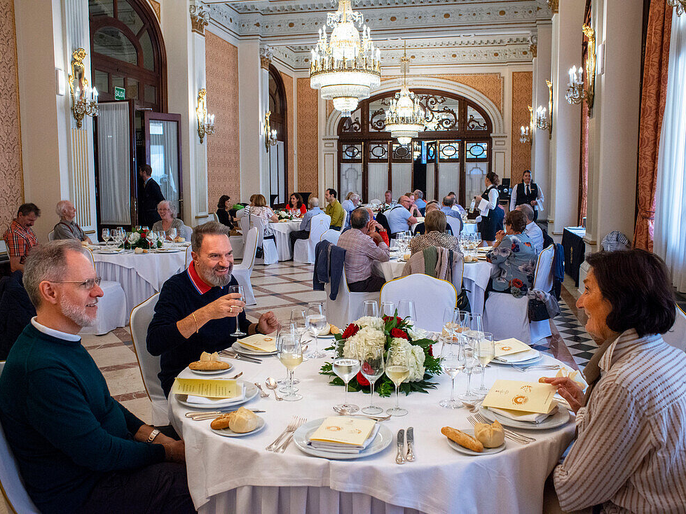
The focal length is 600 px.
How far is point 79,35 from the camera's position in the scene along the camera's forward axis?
26.5 ft

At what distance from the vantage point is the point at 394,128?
13.0 metres

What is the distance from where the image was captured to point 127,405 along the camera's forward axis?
13.7 ft

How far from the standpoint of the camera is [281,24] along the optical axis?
14.0m

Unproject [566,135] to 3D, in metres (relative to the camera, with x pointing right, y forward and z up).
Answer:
(3.93, 10.49, 2.14)

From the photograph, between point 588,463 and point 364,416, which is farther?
point 364,416

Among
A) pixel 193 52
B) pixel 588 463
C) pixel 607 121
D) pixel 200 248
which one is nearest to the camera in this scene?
pixel 588 463

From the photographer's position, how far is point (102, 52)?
9.73 metres

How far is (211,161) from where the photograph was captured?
42.3 feet

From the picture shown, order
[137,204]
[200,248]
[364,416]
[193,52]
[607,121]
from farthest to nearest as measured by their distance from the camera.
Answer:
[193,52], [137,204], [607,121], [200,248], [364,416]

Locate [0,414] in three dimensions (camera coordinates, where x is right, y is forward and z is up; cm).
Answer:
(-105, 185, -48)

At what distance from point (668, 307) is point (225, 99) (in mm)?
12967

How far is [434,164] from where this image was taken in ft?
59.9

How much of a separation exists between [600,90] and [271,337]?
5594 mm

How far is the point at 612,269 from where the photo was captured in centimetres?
177

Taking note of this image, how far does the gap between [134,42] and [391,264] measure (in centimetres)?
727

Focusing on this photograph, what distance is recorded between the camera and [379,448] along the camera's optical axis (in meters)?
1.73

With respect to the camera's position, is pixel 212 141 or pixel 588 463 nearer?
pixel 588 463

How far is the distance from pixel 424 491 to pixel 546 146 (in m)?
12.4

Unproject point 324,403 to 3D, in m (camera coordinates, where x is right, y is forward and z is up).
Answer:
(-0.07, 2.11, -0.52)

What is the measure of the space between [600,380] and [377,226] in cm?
498

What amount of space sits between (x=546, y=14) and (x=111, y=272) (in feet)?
34.3

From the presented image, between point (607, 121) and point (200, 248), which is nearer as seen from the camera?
point (200, 248)
